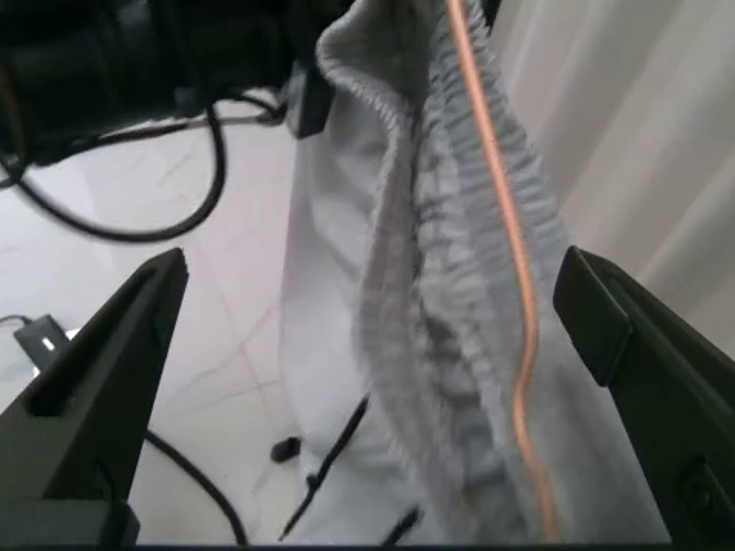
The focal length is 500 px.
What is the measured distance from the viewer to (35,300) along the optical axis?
50.55 inches

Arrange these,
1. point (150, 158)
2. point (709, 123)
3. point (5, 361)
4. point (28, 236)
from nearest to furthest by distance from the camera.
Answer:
point (709, 123)
point (5, 361)
point (28, 236)
point (150, 158)

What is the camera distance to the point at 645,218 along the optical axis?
3.799 feet

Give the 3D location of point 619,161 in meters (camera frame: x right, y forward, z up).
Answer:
(0.590, 1.188, 0.269)

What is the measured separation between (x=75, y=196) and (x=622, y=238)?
1624 mm

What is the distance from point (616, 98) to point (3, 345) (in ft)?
5.273

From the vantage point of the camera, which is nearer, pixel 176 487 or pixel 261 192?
pixel 176 487

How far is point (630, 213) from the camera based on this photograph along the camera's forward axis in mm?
1188

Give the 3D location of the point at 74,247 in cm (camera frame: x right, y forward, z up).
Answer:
(-88.7, 142.2, 8.6)

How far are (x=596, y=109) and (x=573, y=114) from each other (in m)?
0.053

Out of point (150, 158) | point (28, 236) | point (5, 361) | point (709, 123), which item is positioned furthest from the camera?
point (150, 158)

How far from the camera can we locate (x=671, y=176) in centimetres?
108.2

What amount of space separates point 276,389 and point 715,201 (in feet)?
3.466

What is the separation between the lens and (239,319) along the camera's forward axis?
1.390 metres

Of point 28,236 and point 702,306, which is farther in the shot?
point 28,236

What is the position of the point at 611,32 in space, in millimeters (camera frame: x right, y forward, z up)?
(526, 1086, 525)

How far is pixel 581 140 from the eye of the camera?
4.102 ft

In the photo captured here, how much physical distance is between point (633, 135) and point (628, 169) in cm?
7.6

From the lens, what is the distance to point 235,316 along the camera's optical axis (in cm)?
138.9

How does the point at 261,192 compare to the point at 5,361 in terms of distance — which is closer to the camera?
the point at 5,361

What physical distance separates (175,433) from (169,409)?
0.065 metres

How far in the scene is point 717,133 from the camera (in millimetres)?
982

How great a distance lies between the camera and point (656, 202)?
1127 millimetres
